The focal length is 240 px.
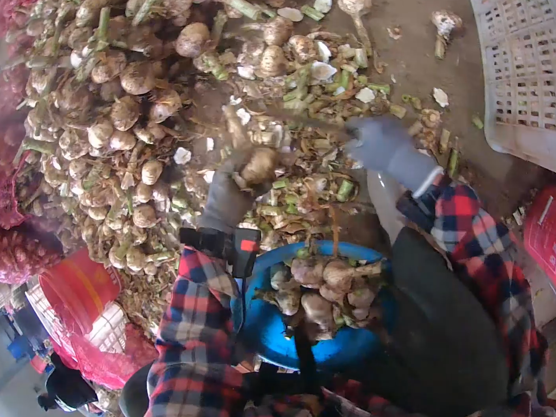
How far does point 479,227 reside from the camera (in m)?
0.21

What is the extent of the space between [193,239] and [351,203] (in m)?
0.30

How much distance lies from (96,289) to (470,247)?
0.88 metres

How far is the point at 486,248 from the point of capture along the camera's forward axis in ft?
0.68

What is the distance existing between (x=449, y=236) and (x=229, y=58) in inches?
18.23

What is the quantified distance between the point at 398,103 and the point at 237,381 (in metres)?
0.49

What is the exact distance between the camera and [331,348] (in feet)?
1.76

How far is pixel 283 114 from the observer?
412 mm

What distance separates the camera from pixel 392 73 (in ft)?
1.17

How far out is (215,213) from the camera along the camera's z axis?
317mm

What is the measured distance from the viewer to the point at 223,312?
295 mm

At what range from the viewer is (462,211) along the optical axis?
0.21 meters

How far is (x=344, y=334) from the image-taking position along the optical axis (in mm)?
546

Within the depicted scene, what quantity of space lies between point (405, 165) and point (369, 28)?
11.34 inches

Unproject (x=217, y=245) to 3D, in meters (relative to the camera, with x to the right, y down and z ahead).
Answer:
(-0.081, 0.049, 0.313)

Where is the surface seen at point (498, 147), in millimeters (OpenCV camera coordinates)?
(468, -134, 340)

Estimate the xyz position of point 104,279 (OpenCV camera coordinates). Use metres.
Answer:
(-0.553, 0.223, 0.603)
